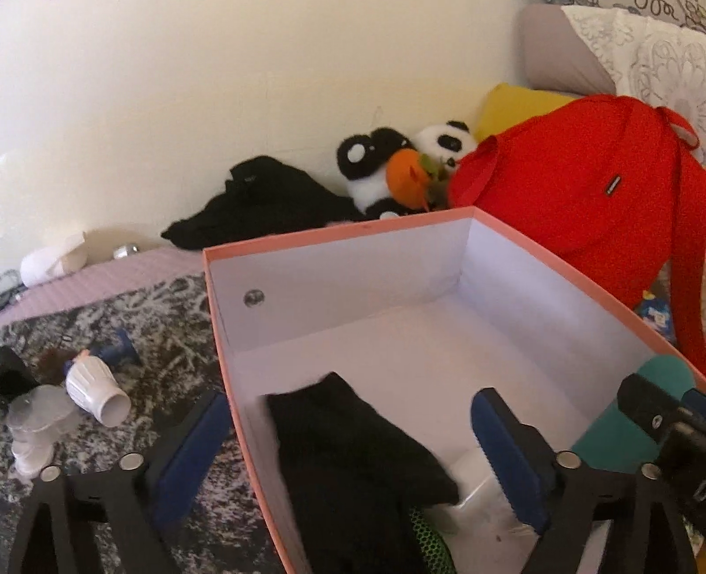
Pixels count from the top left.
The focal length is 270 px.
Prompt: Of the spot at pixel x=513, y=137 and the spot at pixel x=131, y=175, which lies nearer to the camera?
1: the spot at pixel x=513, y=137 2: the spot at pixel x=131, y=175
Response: 1: the spot at pixel x=513, y=137

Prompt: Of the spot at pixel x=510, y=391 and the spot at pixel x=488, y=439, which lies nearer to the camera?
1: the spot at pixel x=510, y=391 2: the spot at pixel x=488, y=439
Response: 2: the spot at pixel x=488, y=439

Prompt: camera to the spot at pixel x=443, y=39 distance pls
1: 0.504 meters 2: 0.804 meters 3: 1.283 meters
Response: 1: 0.504 meters

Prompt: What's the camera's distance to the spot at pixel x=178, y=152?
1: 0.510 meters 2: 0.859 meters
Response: 1: 0.510 meters

